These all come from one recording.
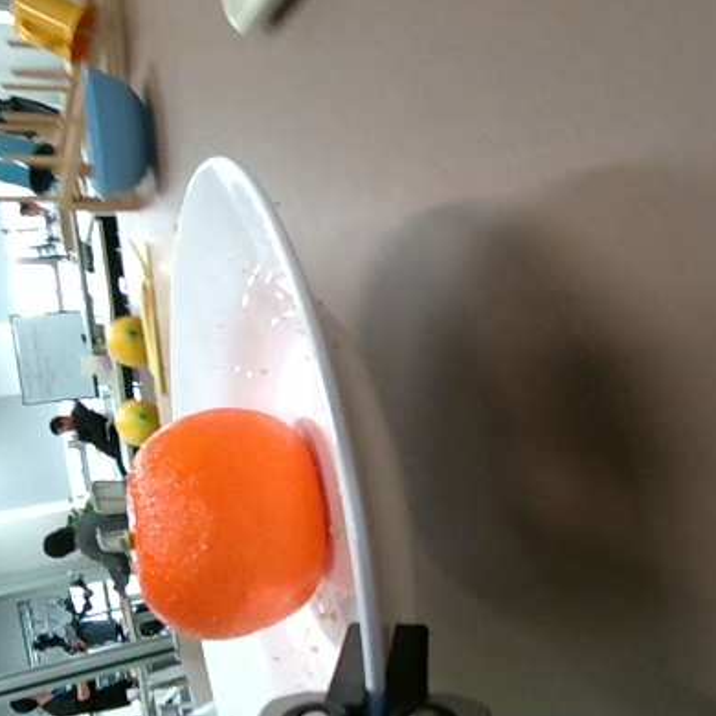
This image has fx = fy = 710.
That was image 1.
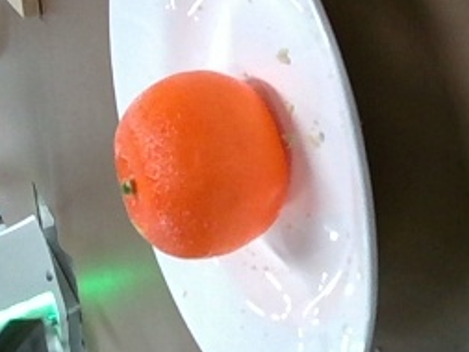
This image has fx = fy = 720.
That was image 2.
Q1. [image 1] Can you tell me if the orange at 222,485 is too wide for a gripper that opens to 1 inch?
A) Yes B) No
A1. A

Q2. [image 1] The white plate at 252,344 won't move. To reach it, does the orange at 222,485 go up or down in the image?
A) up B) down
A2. A

